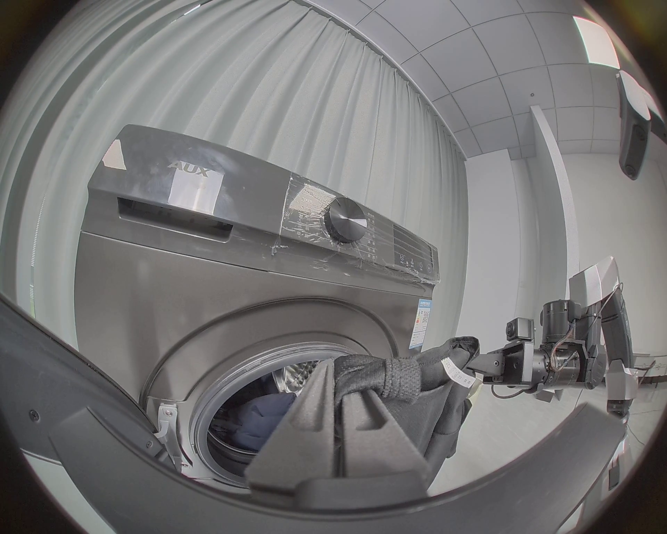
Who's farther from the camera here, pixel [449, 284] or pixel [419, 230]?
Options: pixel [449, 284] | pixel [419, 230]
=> pixel [449, 284]
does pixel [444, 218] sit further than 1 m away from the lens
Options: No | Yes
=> Yes
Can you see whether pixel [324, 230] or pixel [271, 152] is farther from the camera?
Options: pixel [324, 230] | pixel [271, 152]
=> pixel [271, 152]
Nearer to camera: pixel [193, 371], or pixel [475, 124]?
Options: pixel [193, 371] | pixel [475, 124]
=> pixel [193, 371]
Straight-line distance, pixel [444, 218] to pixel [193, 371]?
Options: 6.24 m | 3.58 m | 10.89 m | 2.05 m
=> 2.05 m
